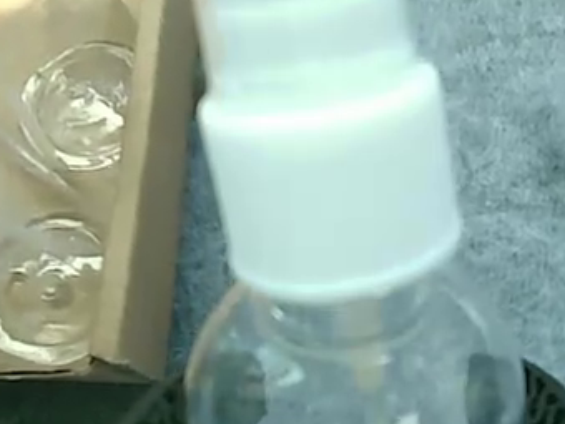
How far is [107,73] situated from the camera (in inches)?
8.34

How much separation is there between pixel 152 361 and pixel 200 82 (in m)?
0.079

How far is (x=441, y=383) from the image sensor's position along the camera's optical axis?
91mm

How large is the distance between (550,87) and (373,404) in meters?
0.135

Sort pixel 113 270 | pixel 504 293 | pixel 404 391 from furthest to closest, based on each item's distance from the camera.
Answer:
pixel 504 293
pixel 113 270
pixel 404 391

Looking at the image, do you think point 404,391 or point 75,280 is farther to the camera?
point 75,280

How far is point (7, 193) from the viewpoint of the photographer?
0.205 meters

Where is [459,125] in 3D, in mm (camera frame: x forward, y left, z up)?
(195, -47, 23)

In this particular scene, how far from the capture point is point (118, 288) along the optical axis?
15.5 centimetres

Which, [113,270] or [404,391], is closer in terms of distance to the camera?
[404,391]

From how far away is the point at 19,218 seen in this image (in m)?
0.202

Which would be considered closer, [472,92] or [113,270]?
[113,270]

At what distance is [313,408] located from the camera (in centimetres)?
9.2

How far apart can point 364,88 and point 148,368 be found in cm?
11.0

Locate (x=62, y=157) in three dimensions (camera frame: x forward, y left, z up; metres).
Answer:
(0.206, 0.056, 0.014)

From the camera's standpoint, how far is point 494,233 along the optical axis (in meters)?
0.186

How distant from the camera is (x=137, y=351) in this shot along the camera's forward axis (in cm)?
16.2

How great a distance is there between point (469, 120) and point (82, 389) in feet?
0.387

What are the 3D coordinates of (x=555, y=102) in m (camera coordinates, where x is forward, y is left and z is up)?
(0.194, -0.073, 0.030)

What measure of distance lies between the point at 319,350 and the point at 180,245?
110 mm

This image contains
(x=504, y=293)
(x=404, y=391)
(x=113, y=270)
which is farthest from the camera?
(x=504, y=293)

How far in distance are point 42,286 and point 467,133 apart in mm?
114

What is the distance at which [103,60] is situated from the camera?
0.213 metres
